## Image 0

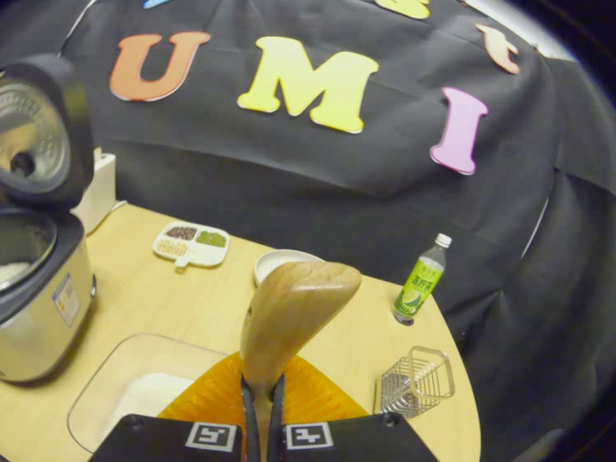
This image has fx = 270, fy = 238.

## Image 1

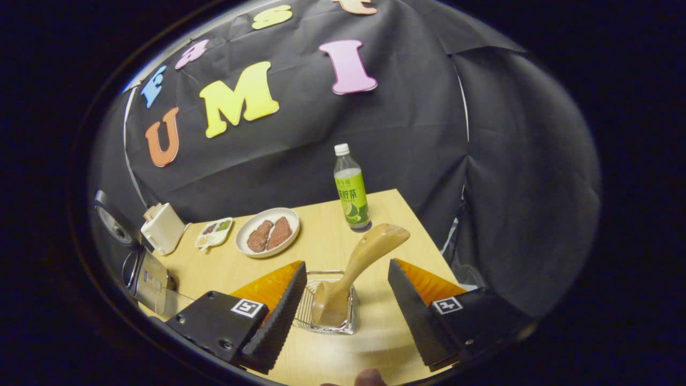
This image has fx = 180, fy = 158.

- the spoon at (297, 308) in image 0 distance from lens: 3 in
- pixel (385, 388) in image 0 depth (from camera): 12 in
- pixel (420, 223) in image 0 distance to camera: 30 in
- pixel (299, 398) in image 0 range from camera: 3 in
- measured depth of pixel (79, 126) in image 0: 7 in
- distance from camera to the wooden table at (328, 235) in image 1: 16 in
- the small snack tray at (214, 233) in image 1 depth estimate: 18 in
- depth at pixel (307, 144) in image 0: 27 in
